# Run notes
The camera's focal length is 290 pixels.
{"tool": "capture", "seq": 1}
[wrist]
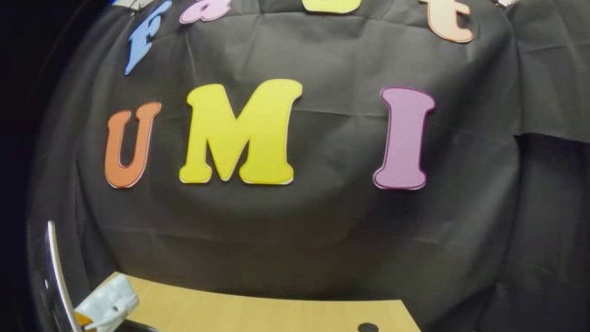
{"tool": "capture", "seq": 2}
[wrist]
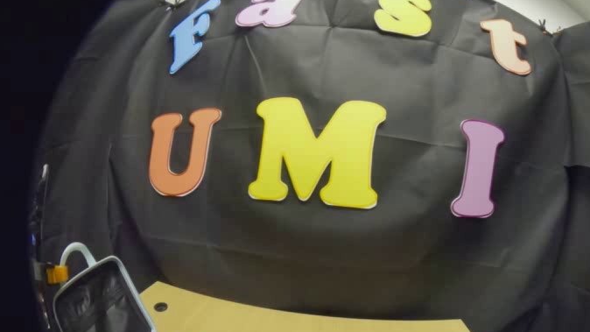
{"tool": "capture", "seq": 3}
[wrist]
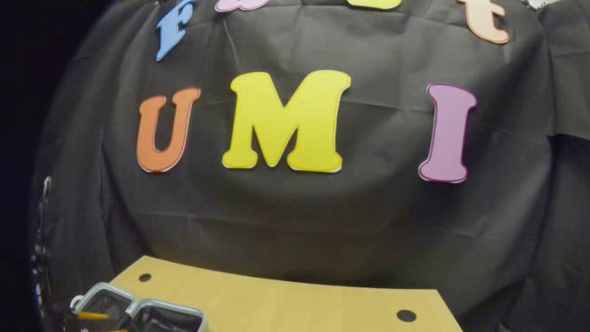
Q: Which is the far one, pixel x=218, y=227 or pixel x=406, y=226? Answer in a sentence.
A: That's pixel x=218, y=227.
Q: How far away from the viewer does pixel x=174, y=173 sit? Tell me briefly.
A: 85.3 centimetres from the camera.
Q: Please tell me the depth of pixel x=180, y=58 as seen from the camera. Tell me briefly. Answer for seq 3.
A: Approximately 84.7 centimetres.
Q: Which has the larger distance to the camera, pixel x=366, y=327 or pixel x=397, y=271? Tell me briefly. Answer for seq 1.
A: pixel x=397, y=271
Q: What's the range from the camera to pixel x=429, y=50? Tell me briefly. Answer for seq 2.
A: Somewhere near 69.8 centimetres.
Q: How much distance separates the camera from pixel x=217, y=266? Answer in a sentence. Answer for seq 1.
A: It's 73.9 centimetres away.
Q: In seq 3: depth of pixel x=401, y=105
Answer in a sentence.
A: It's 67.5 centimetres away.
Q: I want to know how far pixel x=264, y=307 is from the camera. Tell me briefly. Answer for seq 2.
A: Somewhere near 73.3 centimetres.
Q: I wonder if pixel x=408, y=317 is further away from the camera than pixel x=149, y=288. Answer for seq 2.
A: no
